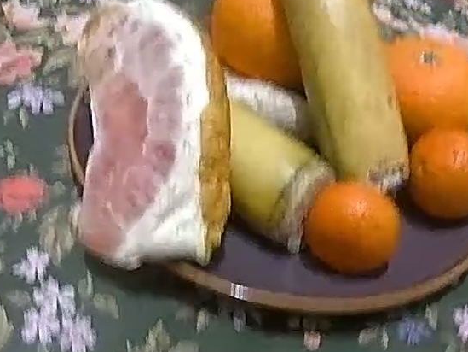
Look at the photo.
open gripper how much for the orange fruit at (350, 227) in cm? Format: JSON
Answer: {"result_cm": 3.3}
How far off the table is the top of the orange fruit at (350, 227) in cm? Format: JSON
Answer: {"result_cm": 3.0}
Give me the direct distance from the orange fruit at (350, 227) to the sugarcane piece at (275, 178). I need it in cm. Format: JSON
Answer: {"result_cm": 3.1}
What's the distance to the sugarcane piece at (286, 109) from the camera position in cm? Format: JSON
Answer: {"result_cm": 22.2}
